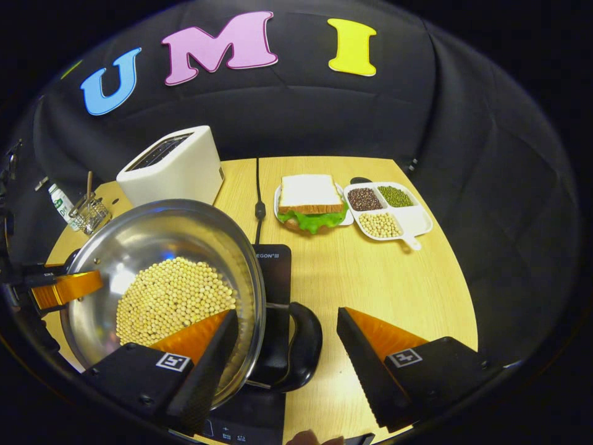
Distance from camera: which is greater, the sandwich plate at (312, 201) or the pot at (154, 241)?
sandwich plate
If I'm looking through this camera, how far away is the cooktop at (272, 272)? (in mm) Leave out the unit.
226
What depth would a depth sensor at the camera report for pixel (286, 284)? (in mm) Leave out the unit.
215
